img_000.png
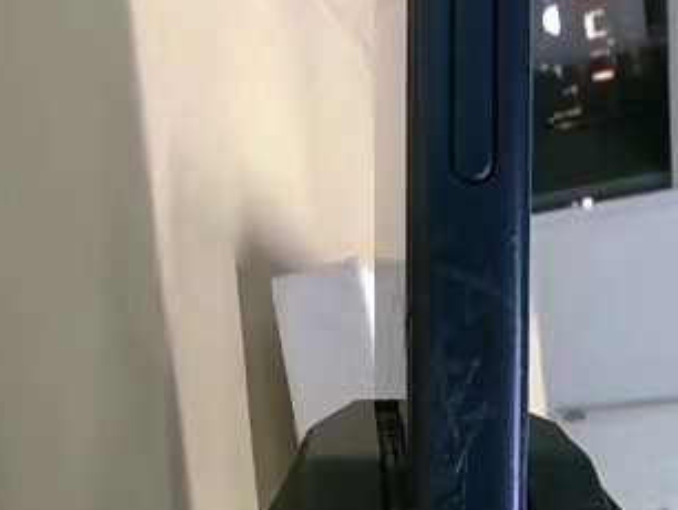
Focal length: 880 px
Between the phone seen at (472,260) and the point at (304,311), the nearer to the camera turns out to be the phone seen at (472,260).
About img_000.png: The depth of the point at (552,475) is 7.3 cm.
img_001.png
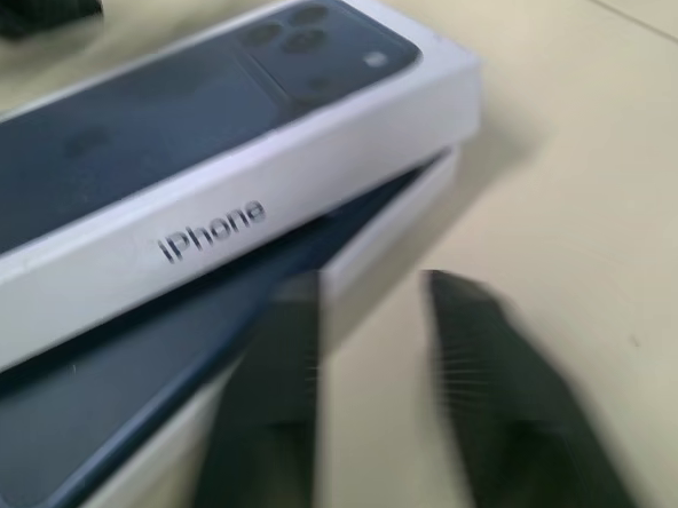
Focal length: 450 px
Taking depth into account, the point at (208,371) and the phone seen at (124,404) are 2.3 cm apart.
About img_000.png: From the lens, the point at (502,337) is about 6.4 cm away.
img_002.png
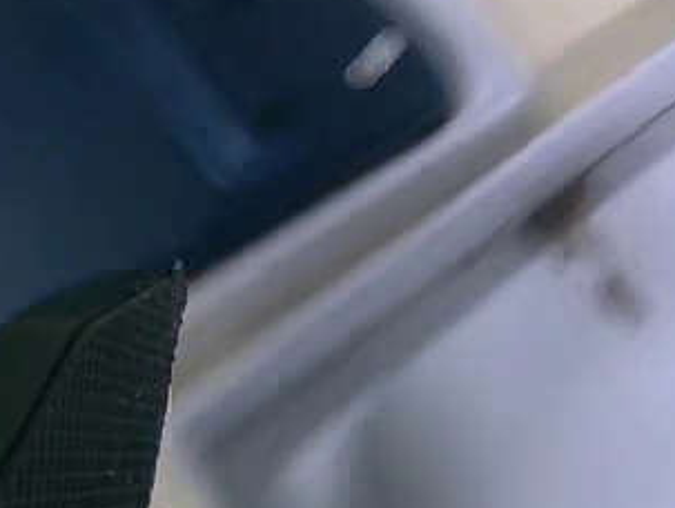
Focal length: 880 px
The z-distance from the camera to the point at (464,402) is 15.5 cm.
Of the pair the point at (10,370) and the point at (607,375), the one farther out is the point at (607,375).
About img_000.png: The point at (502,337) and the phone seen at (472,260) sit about 0.6 cm from each other.
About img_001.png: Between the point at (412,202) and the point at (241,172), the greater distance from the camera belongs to the point at (412,202).
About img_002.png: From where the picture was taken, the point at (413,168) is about 17.2 cm away.
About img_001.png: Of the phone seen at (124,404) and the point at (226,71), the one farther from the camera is the point at (226,71).
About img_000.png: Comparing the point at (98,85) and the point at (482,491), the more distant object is the point at (98,85).
